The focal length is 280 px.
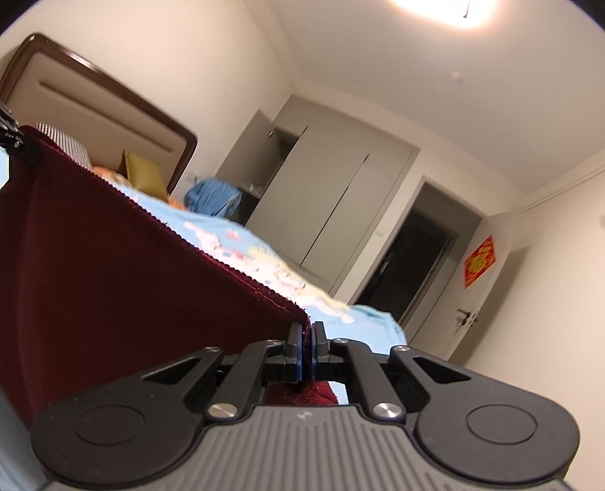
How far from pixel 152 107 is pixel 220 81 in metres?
0.859

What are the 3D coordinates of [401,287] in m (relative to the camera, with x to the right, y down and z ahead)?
(1.458, 0.377, 4.085)

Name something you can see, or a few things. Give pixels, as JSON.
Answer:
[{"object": "cloth", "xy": [114, 272]}]

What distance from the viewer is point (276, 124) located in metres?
3.119

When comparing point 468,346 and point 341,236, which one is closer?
point 468,346

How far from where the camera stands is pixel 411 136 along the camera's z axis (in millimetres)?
2699

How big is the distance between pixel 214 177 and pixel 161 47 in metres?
1.589

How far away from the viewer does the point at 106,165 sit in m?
1.403

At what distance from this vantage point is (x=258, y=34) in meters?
2.042

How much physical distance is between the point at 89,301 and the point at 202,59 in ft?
8.243

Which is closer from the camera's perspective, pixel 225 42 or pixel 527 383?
pixel 527 383

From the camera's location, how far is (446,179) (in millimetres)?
2600

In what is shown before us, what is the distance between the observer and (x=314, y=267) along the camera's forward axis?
2882 mm

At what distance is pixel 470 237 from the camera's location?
11.609 ft

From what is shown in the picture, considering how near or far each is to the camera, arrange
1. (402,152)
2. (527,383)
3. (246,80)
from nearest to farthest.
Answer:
(527,383) < (246,80) < (402,152)

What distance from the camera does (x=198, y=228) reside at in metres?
1.349

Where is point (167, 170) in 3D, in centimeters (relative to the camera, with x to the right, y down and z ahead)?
(-109.7, -73.8, 195.9)

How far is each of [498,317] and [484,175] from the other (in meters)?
1.507
